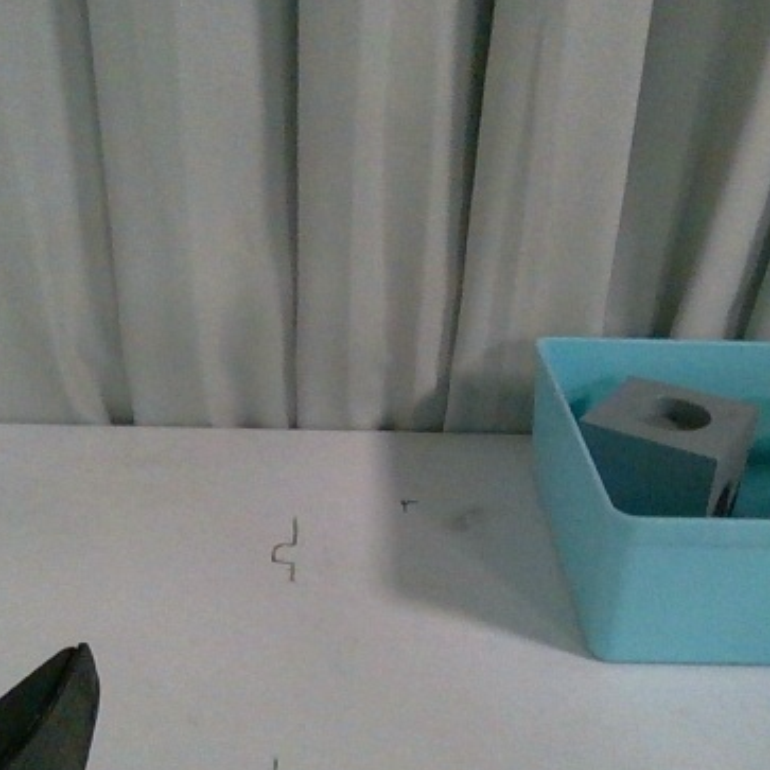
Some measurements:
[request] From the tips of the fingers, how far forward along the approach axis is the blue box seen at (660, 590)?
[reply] approx. 27.4 cm
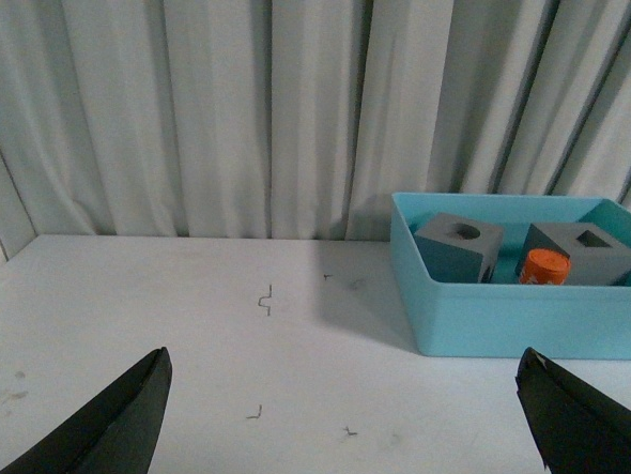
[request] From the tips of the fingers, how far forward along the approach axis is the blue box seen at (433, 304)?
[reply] approx. 27.5 cm
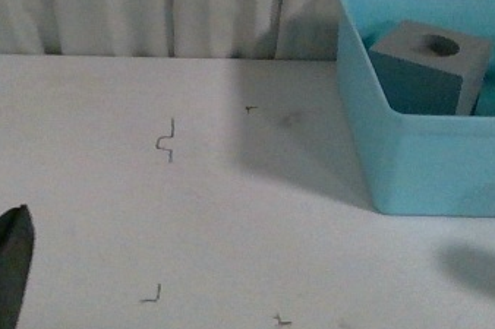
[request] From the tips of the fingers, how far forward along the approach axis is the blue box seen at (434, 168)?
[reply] approx. 27.5 cm
